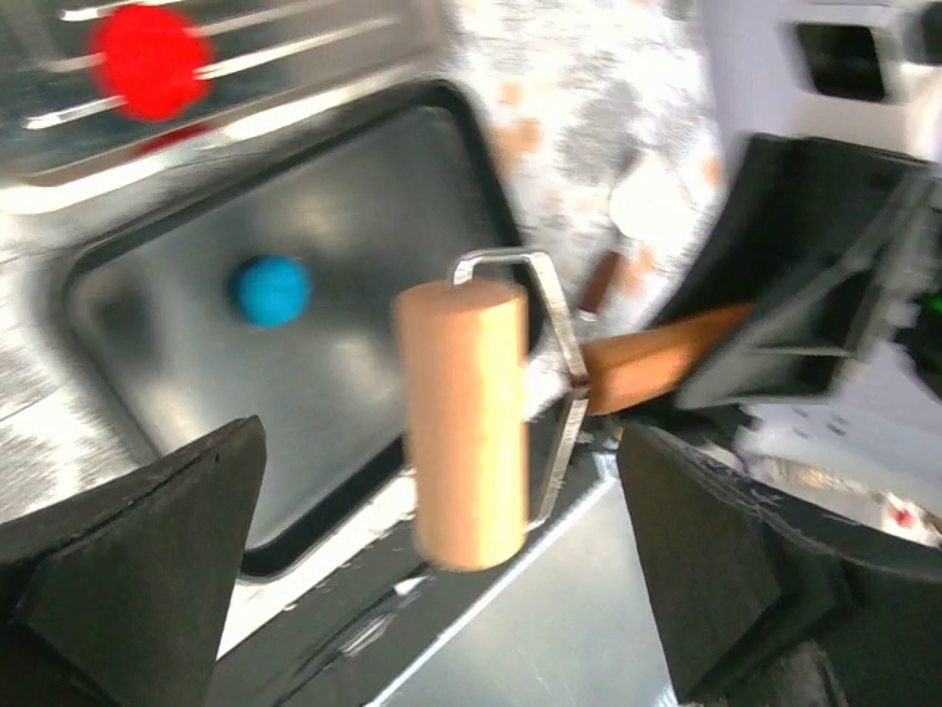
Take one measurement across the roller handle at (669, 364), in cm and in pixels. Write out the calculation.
Physical span ≈ 2.4 cm
Edge pixels: (660, 328), (675, 386)
Span in the image = √((675 - 660)² + (386 - 328)²) = 60 px
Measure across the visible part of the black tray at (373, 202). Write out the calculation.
Physical span ≈ 23.6 cm
Edge pixels: (239, 174), (396, 472)
Span in the image = √((396 - 239)² + (472 - 174)²) = 337 px
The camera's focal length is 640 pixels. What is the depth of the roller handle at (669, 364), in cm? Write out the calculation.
Distance = focal length · physical span / span in the image = 640 · 2.4 / 60 = 25.6 cm
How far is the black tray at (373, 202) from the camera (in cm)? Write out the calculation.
Distance = focal length · physical span / span in the image = 640 · 23.6 / 337 = 44.8 cm
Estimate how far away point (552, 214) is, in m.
0.597
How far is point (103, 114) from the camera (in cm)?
34.9
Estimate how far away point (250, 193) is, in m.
0.408
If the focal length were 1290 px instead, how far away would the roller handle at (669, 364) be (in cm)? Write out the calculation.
Distance = focal length · physical span / span in the image = 1290 · 2.4 / 60 = 51.6 cm
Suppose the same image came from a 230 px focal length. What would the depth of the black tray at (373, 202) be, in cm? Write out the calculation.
Distance = focal length · physical span / span in the image = 230 · 23.6 / 337 = 16.1 cm
